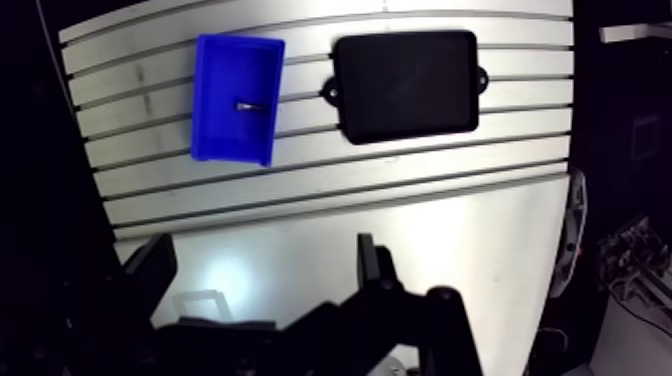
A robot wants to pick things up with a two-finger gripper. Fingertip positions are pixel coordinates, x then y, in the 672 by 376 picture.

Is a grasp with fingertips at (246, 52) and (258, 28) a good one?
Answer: Yes

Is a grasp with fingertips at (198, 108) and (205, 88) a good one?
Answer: No

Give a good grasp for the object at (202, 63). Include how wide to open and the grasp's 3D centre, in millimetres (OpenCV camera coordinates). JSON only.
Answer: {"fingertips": [[191, 97], [213, 99]], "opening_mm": 28, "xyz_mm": [-162, -125, 449]}

